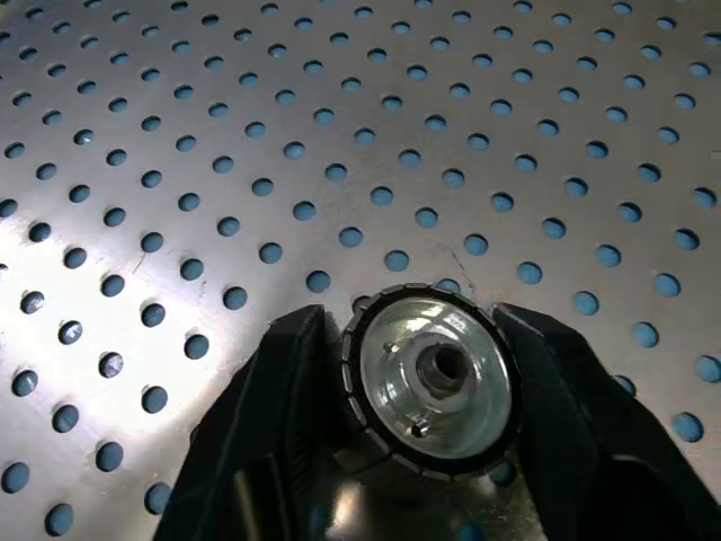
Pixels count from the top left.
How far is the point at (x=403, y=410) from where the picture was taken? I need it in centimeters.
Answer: 8.2 cm
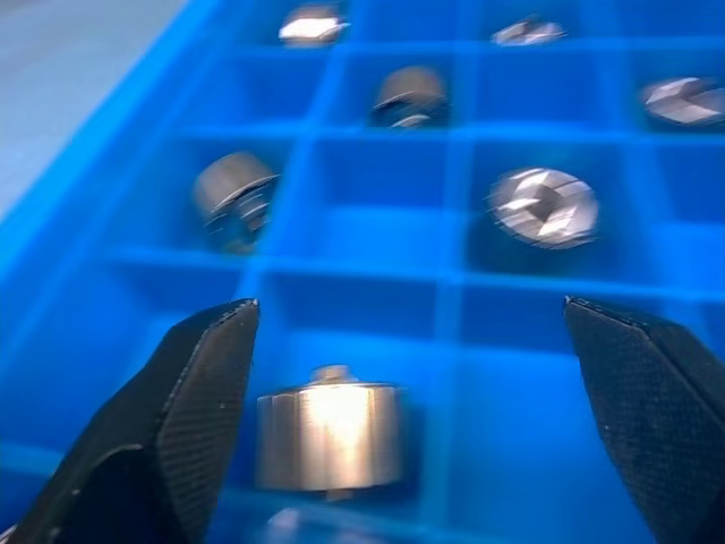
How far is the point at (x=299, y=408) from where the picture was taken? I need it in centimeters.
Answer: 10.2 cm
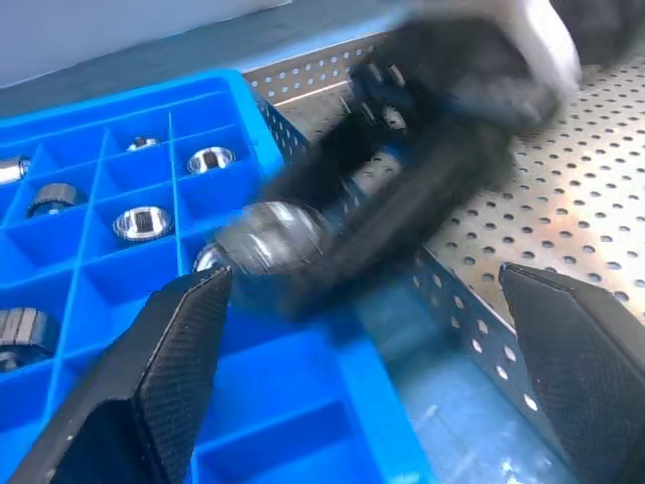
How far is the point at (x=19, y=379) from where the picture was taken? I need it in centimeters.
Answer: 15.8 cm
